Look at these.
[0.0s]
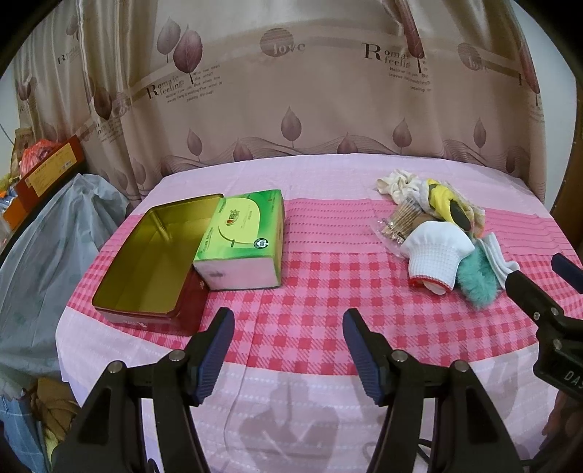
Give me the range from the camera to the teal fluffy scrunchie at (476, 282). roughly 190 mm
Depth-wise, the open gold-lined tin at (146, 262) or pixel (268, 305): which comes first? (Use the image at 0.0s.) pixel (268, 305)
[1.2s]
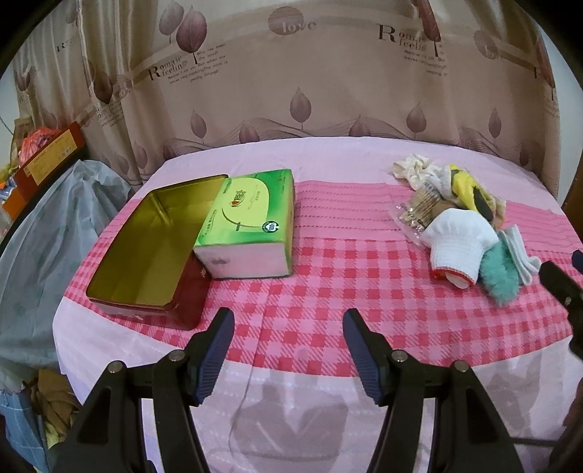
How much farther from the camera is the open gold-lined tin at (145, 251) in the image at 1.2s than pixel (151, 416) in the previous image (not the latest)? 155 mm
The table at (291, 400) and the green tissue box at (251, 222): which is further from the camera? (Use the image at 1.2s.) the green tissue box
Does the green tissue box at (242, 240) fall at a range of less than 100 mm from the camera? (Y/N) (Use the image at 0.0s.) N
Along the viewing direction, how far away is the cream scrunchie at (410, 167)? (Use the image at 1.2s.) roughly 321 mm
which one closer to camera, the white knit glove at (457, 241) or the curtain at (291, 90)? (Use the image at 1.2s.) the white knit glove
